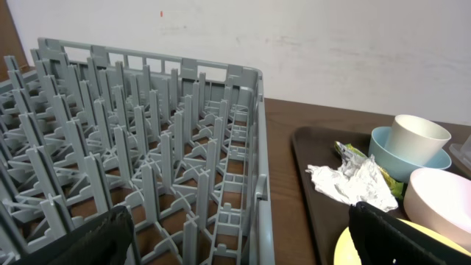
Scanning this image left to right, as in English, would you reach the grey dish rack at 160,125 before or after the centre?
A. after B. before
B
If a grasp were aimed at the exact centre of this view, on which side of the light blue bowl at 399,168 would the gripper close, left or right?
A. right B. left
B
